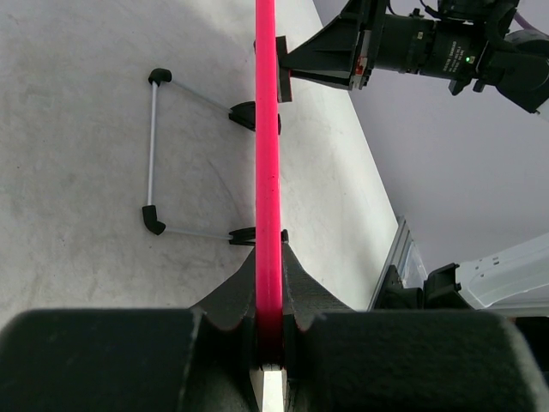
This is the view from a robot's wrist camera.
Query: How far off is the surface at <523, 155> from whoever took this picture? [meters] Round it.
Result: 0.69 m
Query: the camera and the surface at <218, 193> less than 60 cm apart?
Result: yes
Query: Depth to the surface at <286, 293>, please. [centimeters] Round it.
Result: 9 cm
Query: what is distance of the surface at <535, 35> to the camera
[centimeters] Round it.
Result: 34 cm
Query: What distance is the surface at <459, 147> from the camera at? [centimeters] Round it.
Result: 74 cm
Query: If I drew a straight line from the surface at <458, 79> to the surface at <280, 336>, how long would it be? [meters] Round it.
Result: 0.39 m
